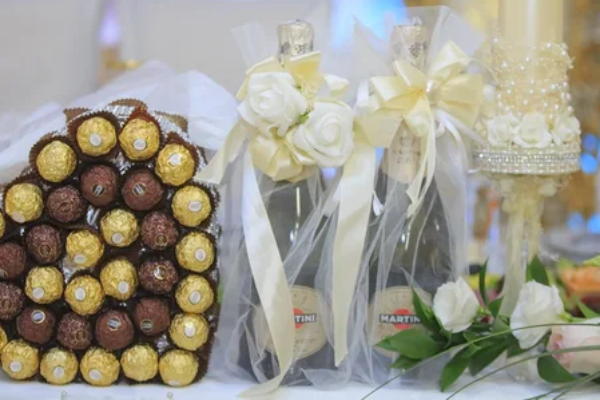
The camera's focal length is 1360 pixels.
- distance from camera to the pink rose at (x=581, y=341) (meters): 1.130
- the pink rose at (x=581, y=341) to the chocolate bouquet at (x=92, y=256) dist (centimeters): 41.2
